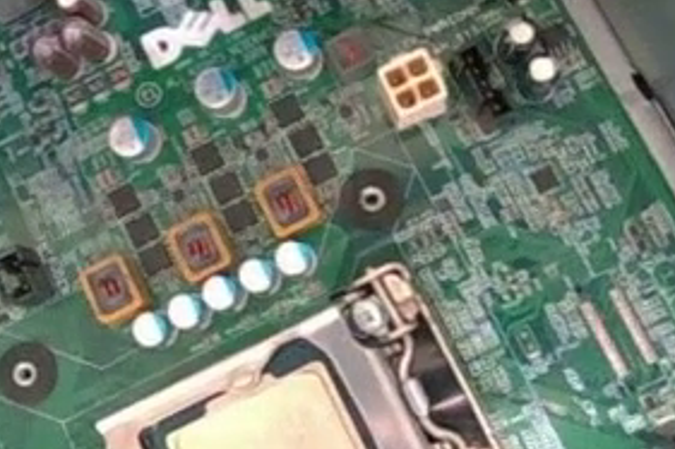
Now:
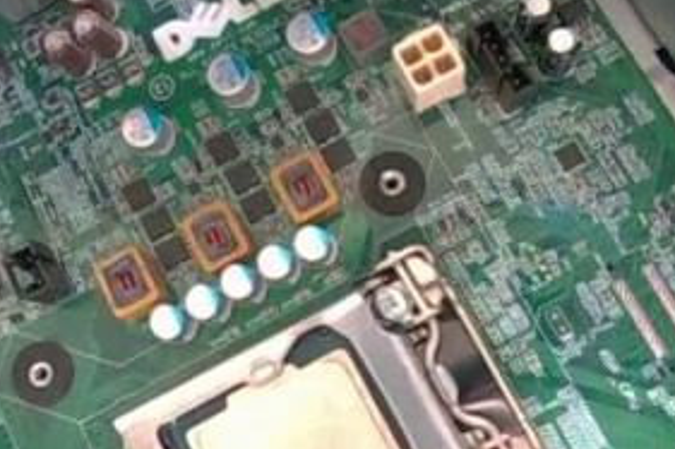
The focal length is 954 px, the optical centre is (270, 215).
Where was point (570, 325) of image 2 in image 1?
[538, 343]
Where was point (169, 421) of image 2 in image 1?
[150, 425]
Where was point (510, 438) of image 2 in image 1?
out of view
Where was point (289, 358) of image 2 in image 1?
[267, 369]
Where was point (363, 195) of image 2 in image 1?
[343, 210]
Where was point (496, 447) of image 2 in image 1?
out of view
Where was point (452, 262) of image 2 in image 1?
[427, 278]
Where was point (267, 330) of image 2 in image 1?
[247, 339]
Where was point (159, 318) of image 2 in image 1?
[142, 324]
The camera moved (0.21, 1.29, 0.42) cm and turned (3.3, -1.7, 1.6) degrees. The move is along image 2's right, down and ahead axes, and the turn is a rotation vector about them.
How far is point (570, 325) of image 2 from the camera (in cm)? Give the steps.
Same point in image 1: (538, 343)
Lens distortion: small
With the camera's turn undone = (538, 343) rotated by (-3.3, 1.7, -1.6) degrees = (576, 393)
Disparity in y = 393 − 325 = 68 px
Pixels from centre = 393 − 215 = 178 px
Depth = (focal length × move down − pixels from centre × move ahead) / disparity = (954 × 1.29 − 178 × 0.42) / 68 = (1230.66 − 74.76) / 68 = 1155.9 / 68 = 17.0 cm
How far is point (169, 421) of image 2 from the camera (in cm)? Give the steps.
Same point in image 1: (150, 425)
Lens distortion: small
With the camera's turn undone = (150, 425) rotated by (-3.3, 1.7, -1.6) degrees = (184, 486)
Disparity in y = 486 − 421 = 65 px
Pixels from centre = 486 − 215 = 271 px
Depth = (focal length × move down − pixels from centre × move ahead) / disparity = (954 × 1.29 − 271 × 0.42) / 65 = (1230.66 − 113.82) / 65 = 1116.84 / 65 = 17.2 cm
